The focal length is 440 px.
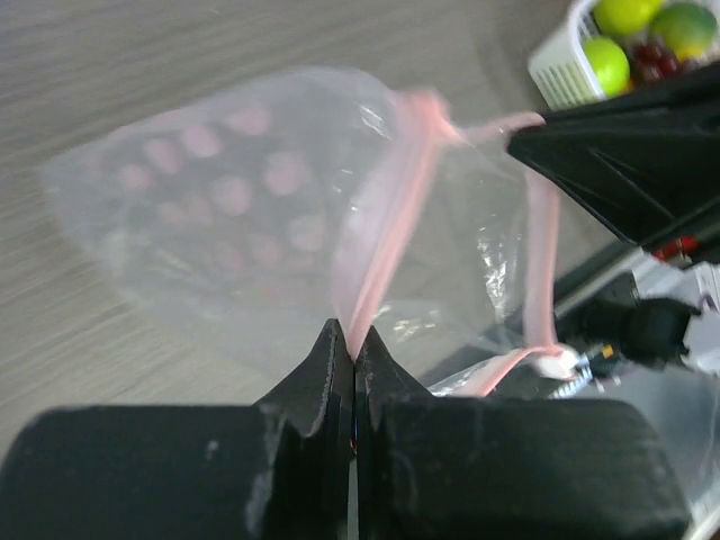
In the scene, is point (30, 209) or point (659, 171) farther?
point (30, 209)

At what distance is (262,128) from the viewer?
0.428 metres

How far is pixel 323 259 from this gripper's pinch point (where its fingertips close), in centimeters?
29.7

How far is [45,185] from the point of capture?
35.9 cm

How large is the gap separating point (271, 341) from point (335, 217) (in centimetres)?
14.1

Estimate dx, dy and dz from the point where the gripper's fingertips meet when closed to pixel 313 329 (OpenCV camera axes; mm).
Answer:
(-46, 40, 303)

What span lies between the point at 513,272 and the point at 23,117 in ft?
1.738

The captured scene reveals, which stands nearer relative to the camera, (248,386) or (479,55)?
(248,386)

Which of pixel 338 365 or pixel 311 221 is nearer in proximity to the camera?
pixel 338 365

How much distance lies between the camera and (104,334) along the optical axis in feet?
1.265

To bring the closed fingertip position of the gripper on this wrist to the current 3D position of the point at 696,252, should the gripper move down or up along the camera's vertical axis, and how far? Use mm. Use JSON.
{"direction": "up", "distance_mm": 27}

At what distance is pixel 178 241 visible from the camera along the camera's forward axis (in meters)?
0.404

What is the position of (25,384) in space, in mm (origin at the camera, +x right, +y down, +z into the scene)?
(-281, 93, 365)

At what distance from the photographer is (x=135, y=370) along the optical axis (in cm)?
39.8

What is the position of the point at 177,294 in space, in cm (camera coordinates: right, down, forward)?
(-17.1, 2.0, 41.0)

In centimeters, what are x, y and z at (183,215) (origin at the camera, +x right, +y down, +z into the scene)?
(-16.2, -5.2, 40.3)

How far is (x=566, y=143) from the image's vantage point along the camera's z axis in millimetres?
198

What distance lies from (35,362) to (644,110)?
457mm

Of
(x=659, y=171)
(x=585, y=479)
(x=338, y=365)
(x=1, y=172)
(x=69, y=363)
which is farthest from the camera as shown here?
(x=69, y=363)

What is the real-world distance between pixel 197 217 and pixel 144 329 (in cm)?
11.2

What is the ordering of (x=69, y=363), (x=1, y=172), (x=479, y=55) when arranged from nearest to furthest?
(x=1, y=172), (x=69, y=363), (x=479, y=55)

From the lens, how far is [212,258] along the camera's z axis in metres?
0.415

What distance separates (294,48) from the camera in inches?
17.03

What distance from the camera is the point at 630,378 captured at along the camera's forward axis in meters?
0.689

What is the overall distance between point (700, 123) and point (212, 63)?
15.02 inches

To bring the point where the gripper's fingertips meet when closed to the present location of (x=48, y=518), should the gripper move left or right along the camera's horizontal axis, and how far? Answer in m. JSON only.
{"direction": "left", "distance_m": 0.017}

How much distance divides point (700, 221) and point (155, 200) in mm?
391
